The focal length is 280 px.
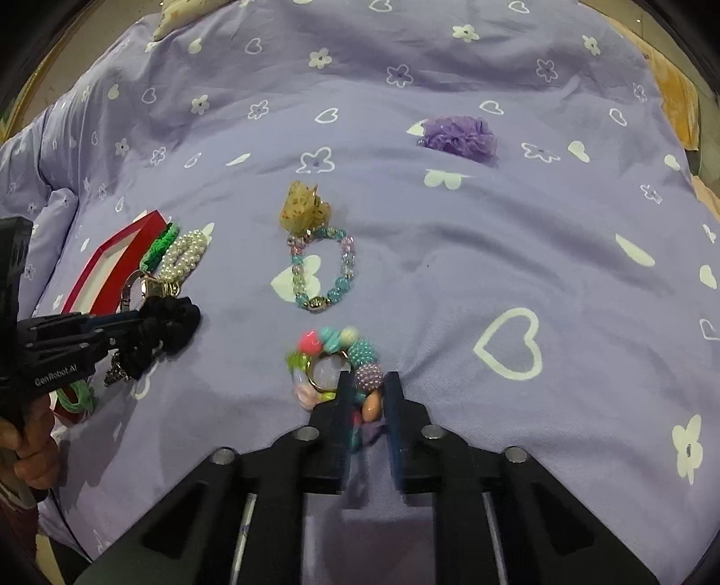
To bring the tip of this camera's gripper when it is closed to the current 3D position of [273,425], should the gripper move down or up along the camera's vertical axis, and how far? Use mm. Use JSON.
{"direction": "down", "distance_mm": 20}

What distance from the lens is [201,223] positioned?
0.838ft

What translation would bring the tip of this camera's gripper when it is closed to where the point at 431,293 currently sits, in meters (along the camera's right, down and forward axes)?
(0.035, -0.045, 0.020)

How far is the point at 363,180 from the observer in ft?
0.737

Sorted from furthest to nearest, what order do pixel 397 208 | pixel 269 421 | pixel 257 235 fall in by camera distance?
pixel 257 235, pixel 397 208, pixel 269 421

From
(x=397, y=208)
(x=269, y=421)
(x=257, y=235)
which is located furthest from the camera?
(x=257, y=235)

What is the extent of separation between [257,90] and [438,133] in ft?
1.210

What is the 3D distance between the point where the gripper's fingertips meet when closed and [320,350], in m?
0.030

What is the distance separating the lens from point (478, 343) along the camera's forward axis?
0.120 m

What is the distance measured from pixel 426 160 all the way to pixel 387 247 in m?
0.109

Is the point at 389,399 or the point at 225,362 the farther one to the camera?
the point at 225,362

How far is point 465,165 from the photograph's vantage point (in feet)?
0.671

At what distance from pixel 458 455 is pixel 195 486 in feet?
0.241

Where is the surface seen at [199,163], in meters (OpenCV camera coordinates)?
(-0.273, -0.237, 0.347)

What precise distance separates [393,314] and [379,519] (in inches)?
3.95

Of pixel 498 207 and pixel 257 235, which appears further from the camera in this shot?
pixel 257 235

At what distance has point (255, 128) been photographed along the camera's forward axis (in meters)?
0.351

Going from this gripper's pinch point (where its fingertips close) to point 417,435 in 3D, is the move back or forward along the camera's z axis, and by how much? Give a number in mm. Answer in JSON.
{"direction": "back", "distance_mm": 50}

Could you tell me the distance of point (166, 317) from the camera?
6.27 inches

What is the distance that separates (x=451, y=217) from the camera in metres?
0.172

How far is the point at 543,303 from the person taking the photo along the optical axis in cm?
13.0

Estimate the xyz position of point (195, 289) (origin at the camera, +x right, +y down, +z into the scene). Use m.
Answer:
(-0.141, -0.016, 0.197)

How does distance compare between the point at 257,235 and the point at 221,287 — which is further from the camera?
the point at 257,235

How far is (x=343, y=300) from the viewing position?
16.1 centimetres

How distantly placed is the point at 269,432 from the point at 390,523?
7.0cm

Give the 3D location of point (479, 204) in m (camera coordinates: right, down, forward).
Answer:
(0.078, -0.072, 0.170)

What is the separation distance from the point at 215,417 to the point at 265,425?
0.033 meters
